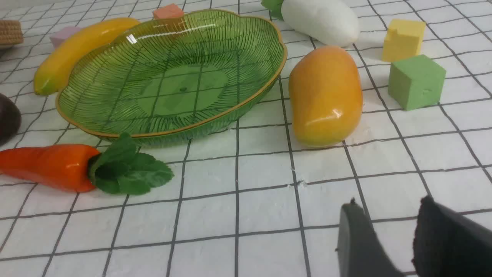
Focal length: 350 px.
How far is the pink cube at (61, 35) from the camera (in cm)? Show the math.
Actual size ≈ 3.9 cm
Edge pixels: (52, 43), (73, 26)
Size in the image = √((73 − 52)² + (43 − 26)²) = 27 px
Distance = focal length × actual size ÷ size in the image = 350 × 3.9 ÷ 27 = 50.6 cm
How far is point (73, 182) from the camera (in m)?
0.293
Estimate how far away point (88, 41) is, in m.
0.487
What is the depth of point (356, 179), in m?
0.277
